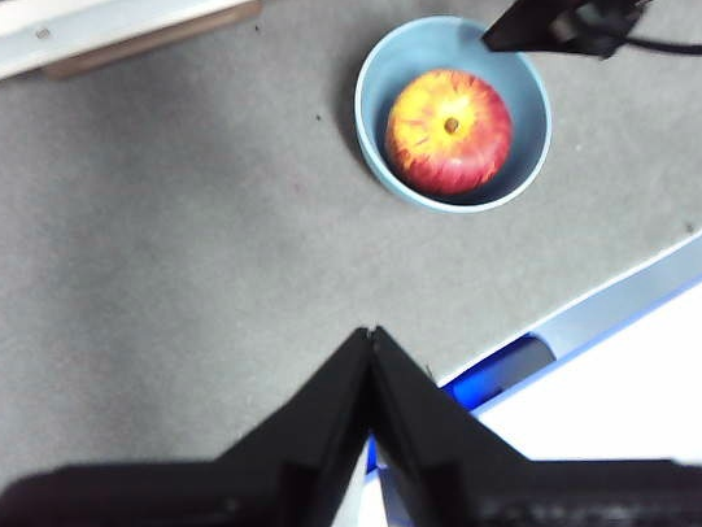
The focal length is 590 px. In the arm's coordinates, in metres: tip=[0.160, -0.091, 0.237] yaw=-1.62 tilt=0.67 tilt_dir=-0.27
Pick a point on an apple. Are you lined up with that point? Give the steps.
Apple: pixel (450, 125)
Where the gripper would land if lowered straight down: (302, 391)
Error right in the image ≈ 0.075 m
Error up in the image ≈ 0.143 m
Image right, in the arm's axes = (cos(yaw), sin(yaw)) = (cos(-1.62), sin(-1.62)) = (-0.049, -0.999)
Image up, in the arm's axes = (-sin(yaw), cos(yaw)) = (0.999, -0.049)
Move = error right × image right + error up × image up = 0.075 × (-0.049, -0.999) + 0.143 × (0.999, -0.049) = (0.139, -0.082) m
New position = tip + move = (0.160, -0.091) + (0.139, -0.082) = (0.299, -0.173) m
Length of the move = √(0.139² + (-0.082)²) = 0.161 m
Lined up (within 0.02 m)? 0.161 ≥ 0.02, so no
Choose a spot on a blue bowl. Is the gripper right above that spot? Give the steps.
Blue bowl: pixel (424, 44)
Where the gripper would land if lowered straight down: (302, 391)
Error right in the image ≈ 0.067 m
Error up in the image ≈ 0.207 m
Image right, in the arm's axes = (cos(yaw), sin(yaw)) = (cos(-1.62), sin(-1.62)) = (-0.049, -0.999)
Image up, in the arm's axes = (-sin(yaw), cos(yaw)) = (0.999, -0.049)
Move = error right × image right + error up × image up = 0.067 × (-0.049, -0.999) + 0.207 × (0.999, -0.049) = (0.204, -0.077) m
New position = tip + move = (0.160, -0.091) + (0.204, -0.077) = (0.364, -0.168) m
Length of the move = √(0.204² + (-0.077)²) = 0.218 m
Lined up (within 0.02 m)? 0.218 ≥ 0.02, so no
